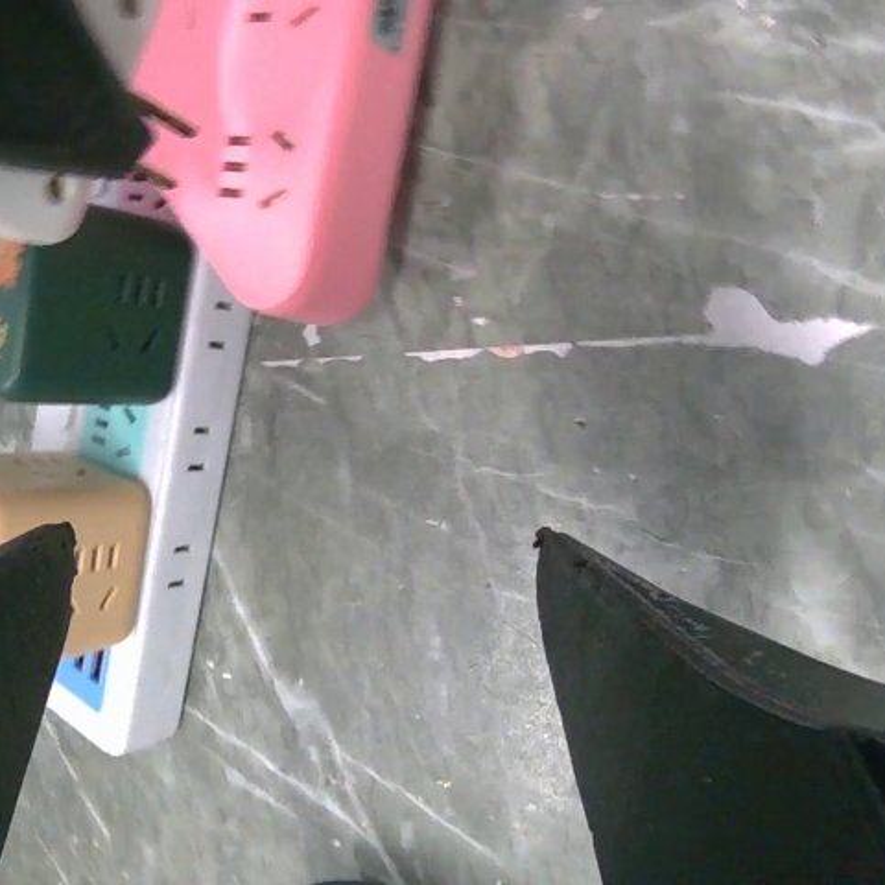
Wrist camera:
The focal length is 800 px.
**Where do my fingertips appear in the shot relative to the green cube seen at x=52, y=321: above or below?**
The fingertips appear below the green cube seen at x=52, y=321 in the shot.

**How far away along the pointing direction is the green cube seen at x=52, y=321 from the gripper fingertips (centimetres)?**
Around 7.8 cm forward.

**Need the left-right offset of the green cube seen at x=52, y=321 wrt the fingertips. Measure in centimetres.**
For the green cube seen at x=52, y=321: 7.0 cm left.

